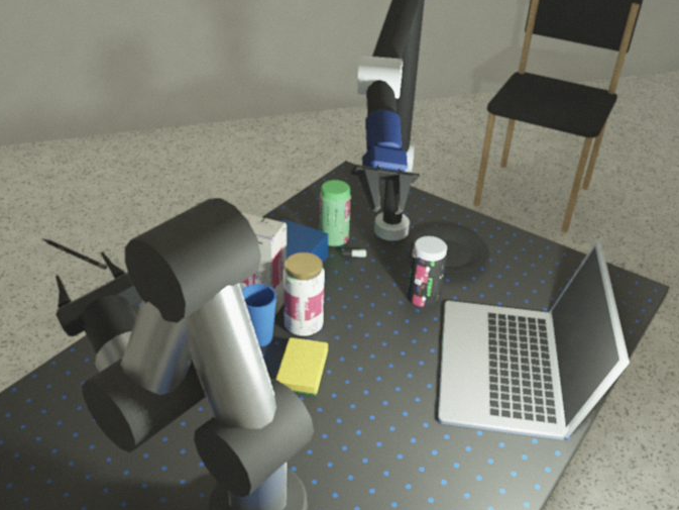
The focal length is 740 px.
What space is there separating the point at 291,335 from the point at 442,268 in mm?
316

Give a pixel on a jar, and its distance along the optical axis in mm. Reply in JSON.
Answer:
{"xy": [303, 293], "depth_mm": 1313}

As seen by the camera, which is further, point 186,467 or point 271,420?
point 186,467

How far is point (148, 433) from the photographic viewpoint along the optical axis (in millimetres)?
914

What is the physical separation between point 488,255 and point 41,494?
0.971 m

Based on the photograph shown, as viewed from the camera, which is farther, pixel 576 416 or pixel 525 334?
pixel 525 334

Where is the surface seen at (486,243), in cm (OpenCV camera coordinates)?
(32.8, -2.5, 163.7)

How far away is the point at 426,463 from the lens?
115.8cm

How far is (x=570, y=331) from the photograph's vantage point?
1.305 metres

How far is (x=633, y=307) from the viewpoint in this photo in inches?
58.18

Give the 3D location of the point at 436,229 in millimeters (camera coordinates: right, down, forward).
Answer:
(217, -56, 1649)

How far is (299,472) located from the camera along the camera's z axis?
3.730 ft

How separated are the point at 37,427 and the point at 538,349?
34.52 inches

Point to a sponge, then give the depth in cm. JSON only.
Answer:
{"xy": [303, 366], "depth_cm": 128.5}

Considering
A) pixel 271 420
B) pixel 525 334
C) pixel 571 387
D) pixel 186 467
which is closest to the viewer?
pixel 271 420

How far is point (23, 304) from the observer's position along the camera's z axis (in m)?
2.553

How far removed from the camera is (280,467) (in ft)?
3.219

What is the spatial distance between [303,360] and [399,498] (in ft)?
1.004

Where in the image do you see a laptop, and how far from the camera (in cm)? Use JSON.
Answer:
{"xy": [533, 359], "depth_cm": 133.3}

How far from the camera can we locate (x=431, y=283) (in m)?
1.415

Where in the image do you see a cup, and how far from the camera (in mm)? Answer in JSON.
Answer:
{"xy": [260, 314], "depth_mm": 1298}
